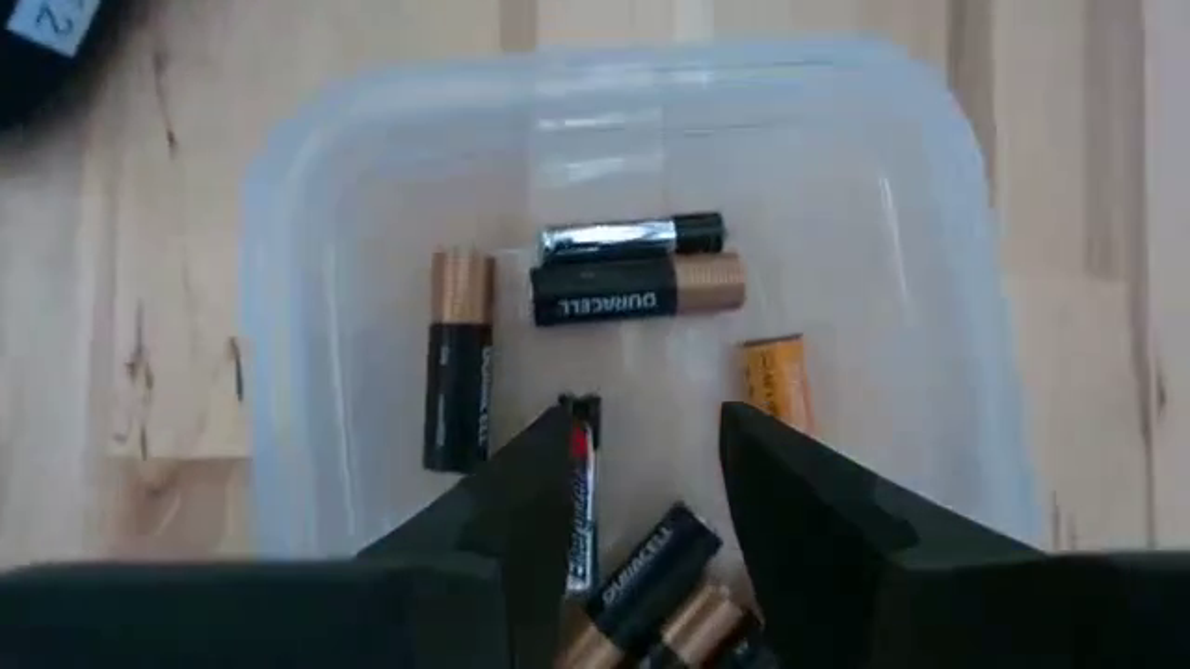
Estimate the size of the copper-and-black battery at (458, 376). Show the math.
Actual size ≈ 4.4 cm
Edges: (454, 471), (465, 249)
Size in the image = sqrt((465 - 454)^2 + (471 - 249)^2) = 222 px
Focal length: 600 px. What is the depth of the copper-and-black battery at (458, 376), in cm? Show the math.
Depth = focal length * actual size / size in the image = 600 * 4.4 / 222 = 11.9 cm
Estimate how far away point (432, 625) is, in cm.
3.9
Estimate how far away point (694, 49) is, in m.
0.140
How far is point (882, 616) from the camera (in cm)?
5.7
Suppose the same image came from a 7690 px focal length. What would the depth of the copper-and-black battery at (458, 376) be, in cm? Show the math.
Depth = focal length * actual size / size in the image = 7690 * 4.4 / 222 = 152.4 cm
